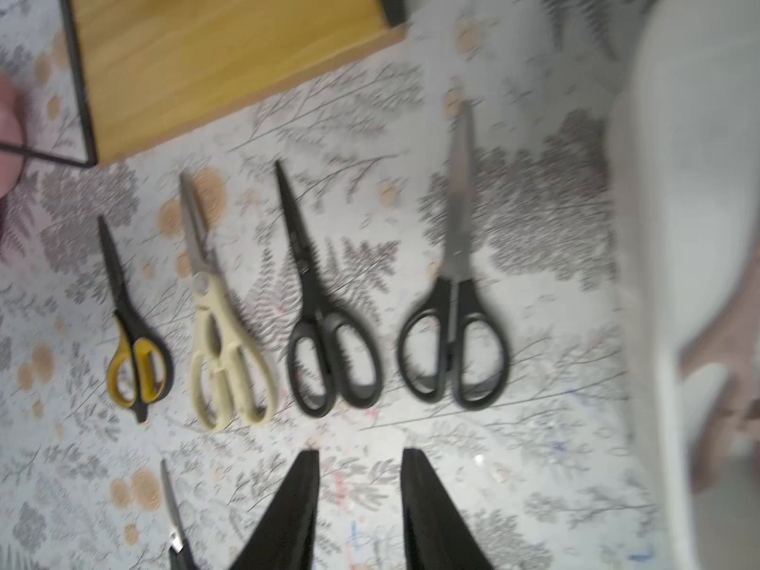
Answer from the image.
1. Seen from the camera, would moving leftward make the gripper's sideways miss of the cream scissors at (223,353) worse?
No
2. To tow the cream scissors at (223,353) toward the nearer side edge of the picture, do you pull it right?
No
